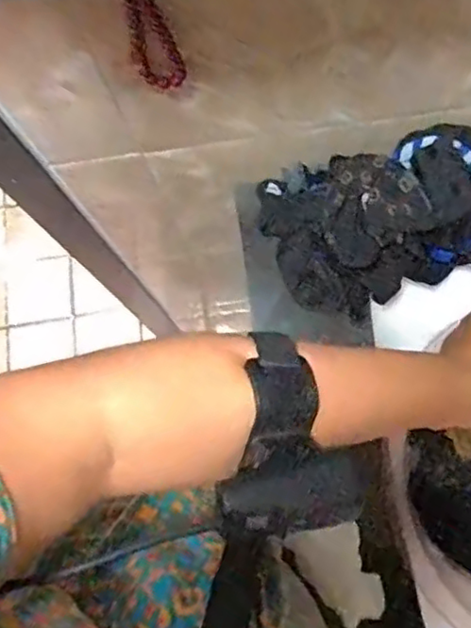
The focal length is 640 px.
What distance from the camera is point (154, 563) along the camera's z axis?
362 mm

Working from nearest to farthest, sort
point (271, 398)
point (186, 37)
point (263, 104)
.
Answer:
point (271, 398), point (186, 37), point (263, 104)

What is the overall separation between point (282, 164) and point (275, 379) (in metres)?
0.358

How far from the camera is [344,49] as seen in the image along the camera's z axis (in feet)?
1.617

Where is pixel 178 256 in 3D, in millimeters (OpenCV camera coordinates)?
(-74, -78, 858)

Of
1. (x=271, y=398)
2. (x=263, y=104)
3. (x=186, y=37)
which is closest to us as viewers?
(x=271, y=398)

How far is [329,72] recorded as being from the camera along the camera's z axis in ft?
1.688

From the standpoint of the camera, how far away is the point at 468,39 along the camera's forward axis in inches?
19.38

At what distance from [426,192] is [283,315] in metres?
0.178

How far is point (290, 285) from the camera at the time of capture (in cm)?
60.6

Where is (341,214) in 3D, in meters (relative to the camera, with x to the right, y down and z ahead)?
(0.094, -0.089, 0.555)

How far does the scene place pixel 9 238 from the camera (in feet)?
5.288

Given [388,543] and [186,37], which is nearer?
[186,37]

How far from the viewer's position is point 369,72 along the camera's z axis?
20.48 inches

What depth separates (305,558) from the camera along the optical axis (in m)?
0.553

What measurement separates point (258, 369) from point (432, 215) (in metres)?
0.280

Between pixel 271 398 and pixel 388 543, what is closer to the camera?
pixel 271 398

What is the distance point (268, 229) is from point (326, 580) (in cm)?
31.1

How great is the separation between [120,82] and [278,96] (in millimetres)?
135

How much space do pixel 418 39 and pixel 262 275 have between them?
0.254m

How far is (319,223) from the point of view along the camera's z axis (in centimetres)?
57.0

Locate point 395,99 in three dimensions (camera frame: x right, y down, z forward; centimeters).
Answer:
(14.3, -19.3, 55.2)
